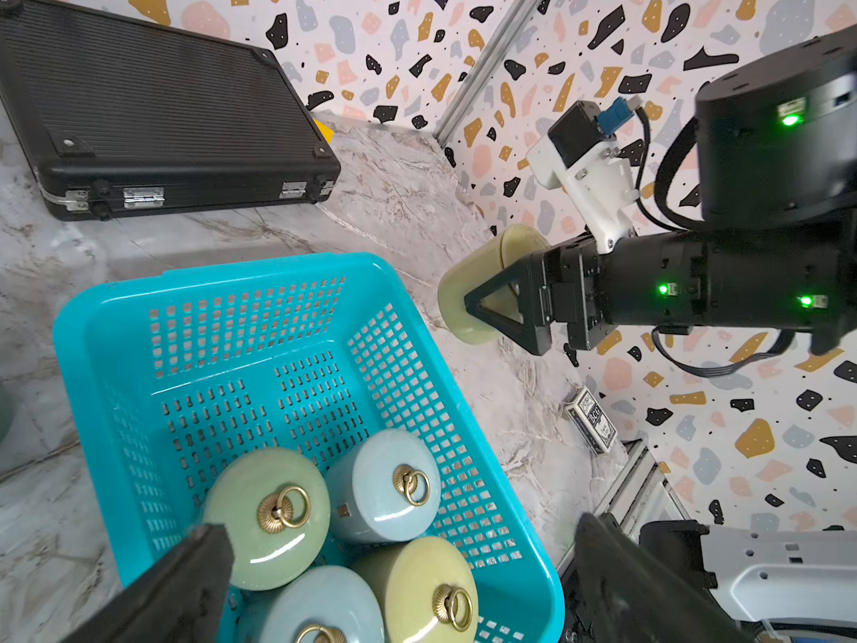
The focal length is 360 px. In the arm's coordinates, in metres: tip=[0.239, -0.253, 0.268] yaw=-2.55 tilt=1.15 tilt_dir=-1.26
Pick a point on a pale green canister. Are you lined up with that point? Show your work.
Pale green canister: at (265, 517)
Going straight down, the gripper lands at: (259, 572)
Offset right in the picture ≈ -0.003 m
Offset up in the picture ≈ 0.026 m
Picture right, in the arm's axes = (cos(yaw), sin(yaw)) = (cos(-2.55), sin(-2.55)) = (-0.830, -0.558)
Picture up, in the arm's axes = (-sin(yaw), cos(yaw)) = (0.558, -0.830)
Move = offset right * picture right + offset up * picture up = -0.003 * (-0.830, -0.558) + 0.026 * (0.558, -0.830) = (0.017, -0.020) m
New position = tip + move = (0.239, -0.253) + (0.017, -0.020) = (0.256, -0.273) m
Distance to move = sqrt(0.017^2 + (-0.020)^2) = 0.026 m
Lined up (within 0.02 m)? 0.026 >= 0.02, so no
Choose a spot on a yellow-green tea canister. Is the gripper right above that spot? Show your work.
Yellow-green tea canister: at (468, 273)
Going straight down, the gripper lands at: (259, 572)
Offset right in the picture ≈ 0.118 m
Offset up in the picture ≈ 0.213 m
Picture right, in the arm's axes = (cos(yaw), sin(yaw)) = (cos(-2.55), sin(-2.55)) = (-0.830, -0.558)
Picture up, in the arm's axes = (-sin(yaw), cos(yaw)) = (0.558, -0.830)
Move = offset right * picture right + offset up * picture up = 0.118 * (-0.830, -0.558) + 0.213 * (0.558, -0.830) = (0.021, -0.243) m
New position = tip + move = (0.239, -0.253) + (0.021, -0.243) = (0.260, -0.496) m
Distance to move = sqrt(0.021^2 + (-0.243)^2) = 0.244 m
Lined up (within 0.02 m)? 0.244 >= 0.02, so no
